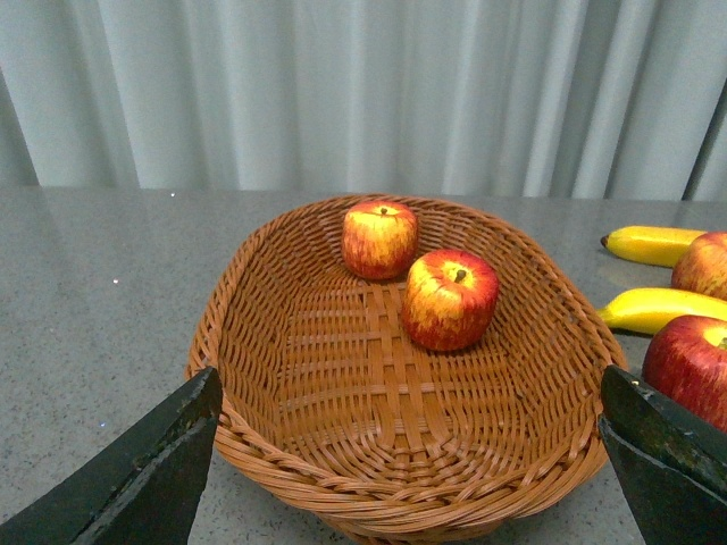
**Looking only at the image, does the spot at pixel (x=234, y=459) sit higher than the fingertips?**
No.

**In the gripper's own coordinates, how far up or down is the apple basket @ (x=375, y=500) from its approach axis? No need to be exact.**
Down: 8 centimetres.

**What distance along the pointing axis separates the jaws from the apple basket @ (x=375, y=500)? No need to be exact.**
Roughly 2 centimetres.

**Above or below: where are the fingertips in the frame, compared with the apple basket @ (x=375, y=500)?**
Above.

